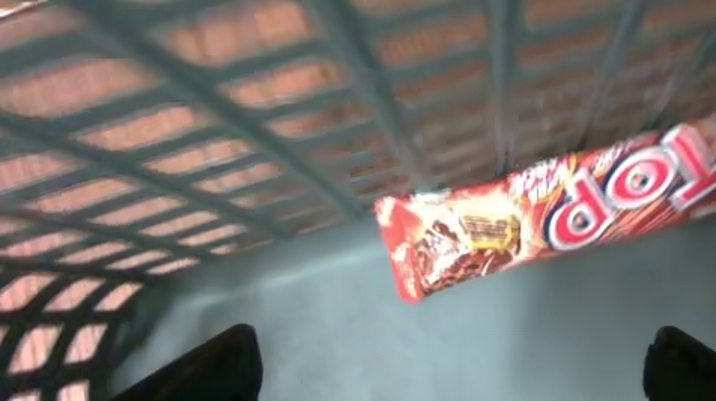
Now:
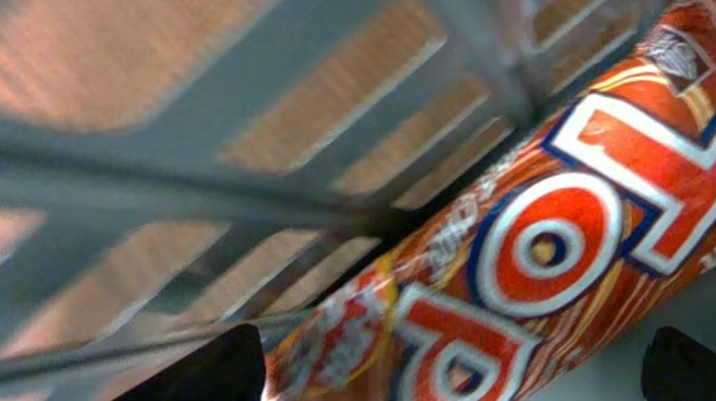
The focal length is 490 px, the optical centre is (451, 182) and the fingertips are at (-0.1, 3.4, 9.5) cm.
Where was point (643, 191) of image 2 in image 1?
[683, 171]
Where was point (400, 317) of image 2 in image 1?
[571, 183]
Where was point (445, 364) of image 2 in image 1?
[576, 212]
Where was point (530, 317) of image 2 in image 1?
[617, 206]
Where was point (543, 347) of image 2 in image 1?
[616, 223]
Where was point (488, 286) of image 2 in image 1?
[610, 185]
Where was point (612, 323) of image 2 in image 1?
[647, 224]
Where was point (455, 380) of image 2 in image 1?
[577, 221]
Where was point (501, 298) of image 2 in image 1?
[610, 193]
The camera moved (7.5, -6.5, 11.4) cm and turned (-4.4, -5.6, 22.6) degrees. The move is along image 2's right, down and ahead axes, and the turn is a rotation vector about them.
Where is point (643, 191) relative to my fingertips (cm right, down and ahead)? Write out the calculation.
Same point in image 1: (683, 171)
Lens distortion: small
With the camera's turn undone = (683, 171) rotated by (4.4, 5.6, -22.6) degrees = (715, 29)
Disparity in y = 29 - 191 = -162 px
Pixels from centre = 29 - 182 = -153 px
Depth = (focal length × move down - pixels from centre × move ahead) / disparity = (490 × (-6.5) - (-153) × 11.4) / (-162) = (-3185 - (-1744.2)) / (-162) = -1440.8 / (-162) = 8.9 cm
Right of the camera = (x - centre x) × depth / focal length = (643 - 451) × 8.9 / 490 = 3.5 cm
Down from the camera = (y - centre y) × depth / focal length = (191 - 182) × 8.9 / 490 = 0.2 cm
From the fingertips = (right, down, depth) - fingertips = (3.5, 0.2, 8.9) - (-0.1, 3.4, 9.5) = (3.6, -3.2, -0.6) cm
Between the fingers? no
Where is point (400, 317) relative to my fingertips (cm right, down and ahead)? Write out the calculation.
Same point in image 1: (571, 183)
Lens distortion: small
With the camera's turn undone = (571, 183) rotated by (4.4, 5.6, -22.6) degrees = (606, 88)
Disparity in y = 88 - 317 = -229 px
Pixels from centre = 88 - 182 = -94 px
Depth = (focal length × move down - pixels from centre × move ahead) / disparity = (490 × (-6.5) - (-94) × 11.4) / (-229) = (-3185 - (-1071.6)) / (-229) = -2113.4 / (-229) = 9.2 cm
Right of the camera = (x - centre x) × depth / focal length = (400 - 451) × 9.2 / 490 = -1.0 cm
Down from the camera = (y - centre y) × depth / focal length = (317 - 182) × 9.2 / 490 = 2.5 cm
From the fingertips = (right, down, depth) - fingertips = (-1.0, 2.5, 9.2) - (-0.1, 3.4, 9.5) = (-0.9, -0.9, -0.3) cm
Between the fingers? yes
